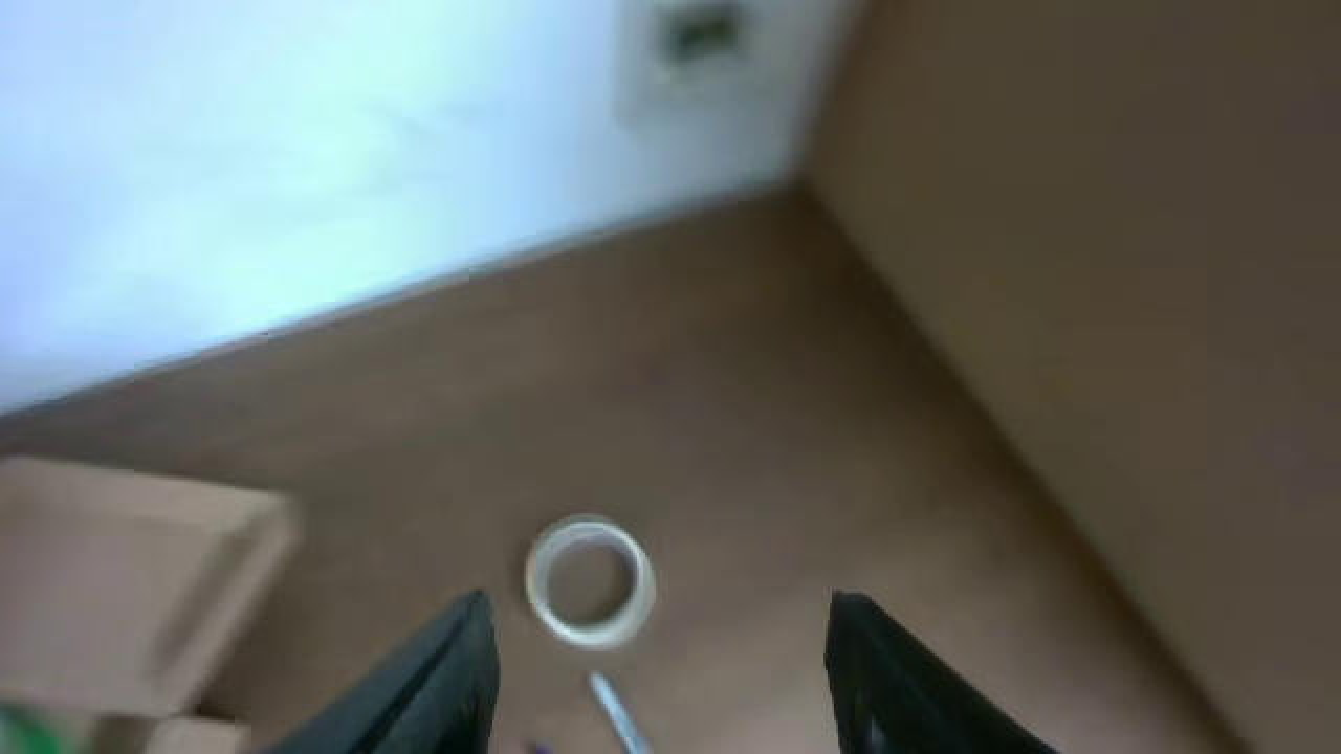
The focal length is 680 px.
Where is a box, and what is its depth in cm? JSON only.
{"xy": [124, 593], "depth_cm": 43.8}
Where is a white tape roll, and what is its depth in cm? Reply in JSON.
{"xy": [589, 579], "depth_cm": 54.7}
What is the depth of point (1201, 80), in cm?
41.9
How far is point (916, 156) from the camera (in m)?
0.645
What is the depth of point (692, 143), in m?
0.694
